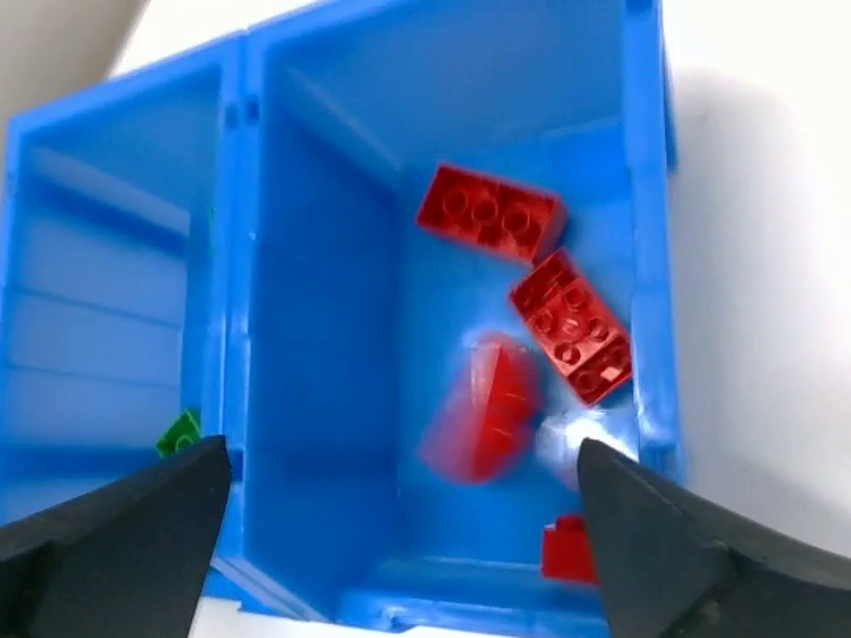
Question: Keeping the blurred red brick at (x=483, y=413) where it is, which way must the blue bin at (x=648, y=237) be moved to reach it, right or left?
Answer: Left.

Question: If someone slid the blurred red brick at (x=483, y=413) over to the blue bin at (x=648, y=237), would it travel up or down in the frame?
Answer: Up.

Question: compared to the blue bin at (x=648, y=237), is the blurred red brick at (x=483, y=413) farther from or closer to the camera?
Answer: Farther.

